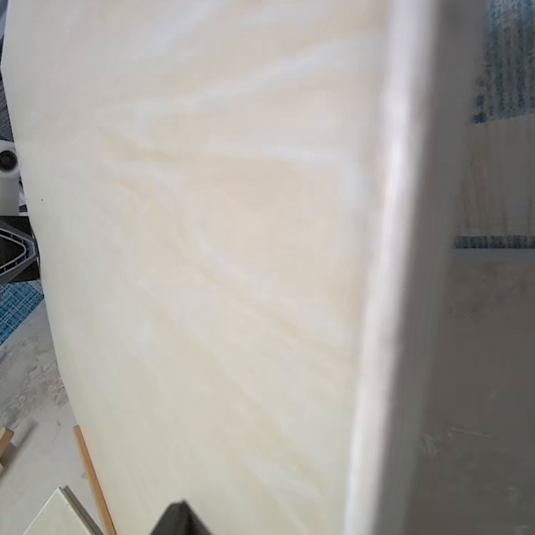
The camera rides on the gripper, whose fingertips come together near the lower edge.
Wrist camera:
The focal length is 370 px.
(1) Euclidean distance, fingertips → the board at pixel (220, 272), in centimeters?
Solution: 6.9 cm.
